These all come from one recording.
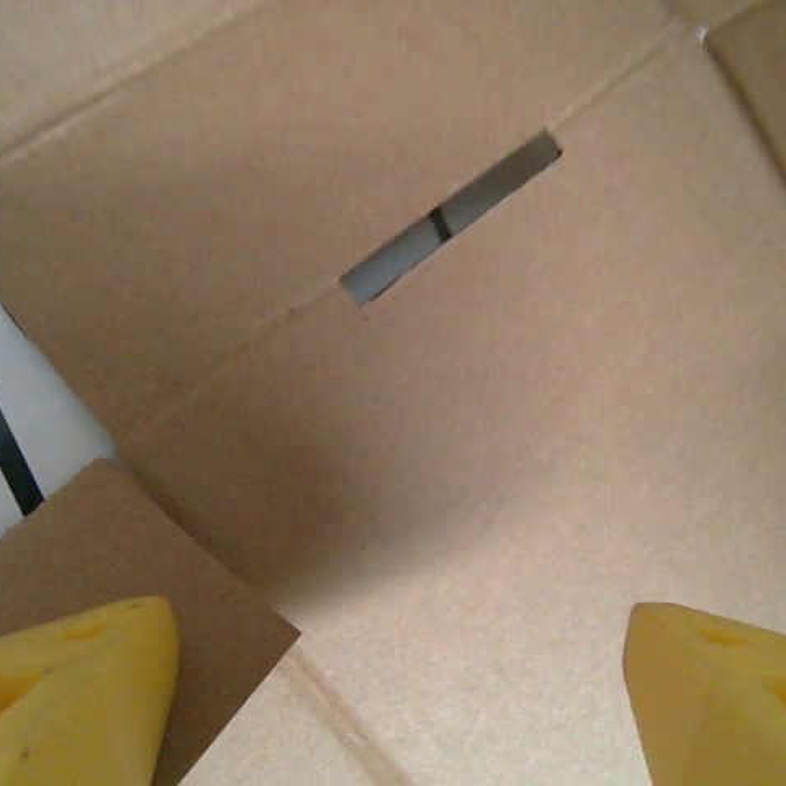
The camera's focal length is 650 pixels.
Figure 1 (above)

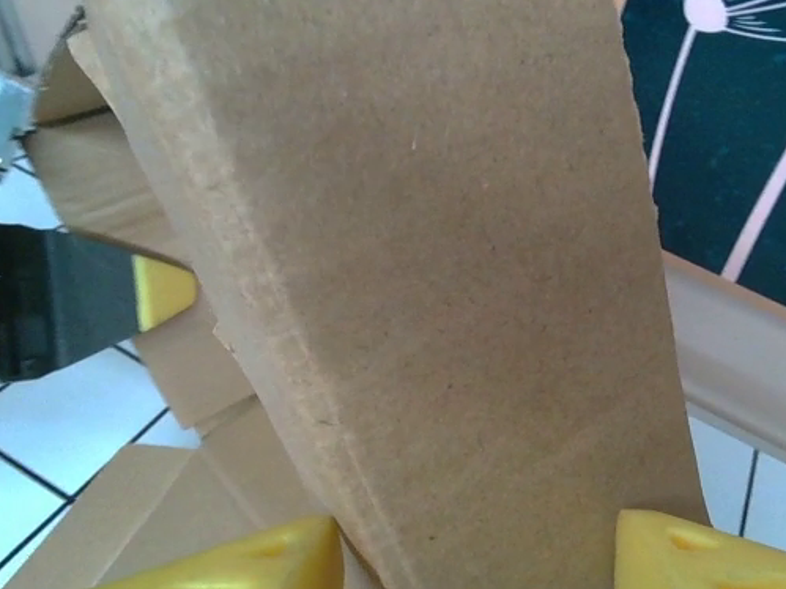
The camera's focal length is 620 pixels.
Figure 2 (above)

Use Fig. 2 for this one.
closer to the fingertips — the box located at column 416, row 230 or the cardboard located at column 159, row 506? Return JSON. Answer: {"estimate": "box"}
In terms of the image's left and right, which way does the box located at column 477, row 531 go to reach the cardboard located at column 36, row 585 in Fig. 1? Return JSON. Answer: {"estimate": "left"}
